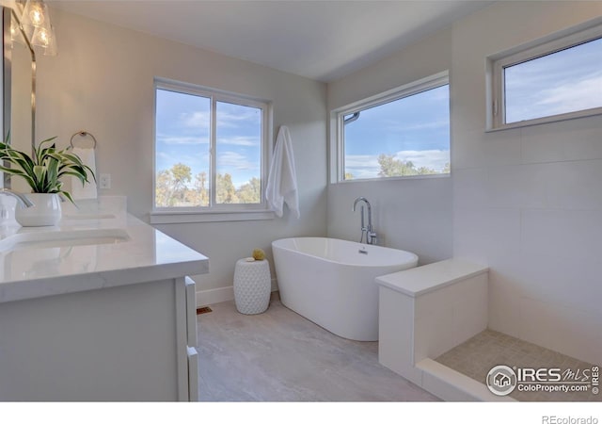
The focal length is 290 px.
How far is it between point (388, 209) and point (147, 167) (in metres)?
2.16

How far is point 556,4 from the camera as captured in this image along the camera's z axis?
1.72 meters

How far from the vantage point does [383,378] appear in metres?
1.61

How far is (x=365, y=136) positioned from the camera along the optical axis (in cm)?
308

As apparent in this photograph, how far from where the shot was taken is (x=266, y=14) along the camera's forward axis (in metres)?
2.11

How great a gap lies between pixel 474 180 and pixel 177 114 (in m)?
2.52

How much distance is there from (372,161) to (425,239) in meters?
0.98

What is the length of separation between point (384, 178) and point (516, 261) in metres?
1.25

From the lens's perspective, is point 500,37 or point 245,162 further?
point 245,162

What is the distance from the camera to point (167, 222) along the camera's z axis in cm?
247

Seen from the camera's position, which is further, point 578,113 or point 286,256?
point 286,256

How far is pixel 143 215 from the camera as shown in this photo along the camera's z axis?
2.38 meters

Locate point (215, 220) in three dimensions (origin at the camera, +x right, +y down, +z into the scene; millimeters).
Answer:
(-799, 84, 2707)

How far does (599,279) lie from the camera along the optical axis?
1606mm

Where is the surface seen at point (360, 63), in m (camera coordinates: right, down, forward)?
(0.60, -1.48, 2.88)

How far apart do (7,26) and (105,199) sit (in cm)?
112

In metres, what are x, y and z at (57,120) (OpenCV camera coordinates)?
(-1.72, -0.65, 2.04)

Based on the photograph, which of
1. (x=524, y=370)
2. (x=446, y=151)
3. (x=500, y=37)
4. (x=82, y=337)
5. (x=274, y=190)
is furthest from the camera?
(x=274, y=190)

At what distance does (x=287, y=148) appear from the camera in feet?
9.75

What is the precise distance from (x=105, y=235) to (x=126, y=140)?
1310 mm

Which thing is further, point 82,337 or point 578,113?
point 578,113

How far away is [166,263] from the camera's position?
25.0 inches

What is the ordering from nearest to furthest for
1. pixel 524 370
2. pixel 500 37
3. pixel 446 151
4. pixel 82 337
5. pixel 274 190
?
pixel 82 337
pixel 524 370
pixel 500 37
pixel 446 151
pixel 274 190
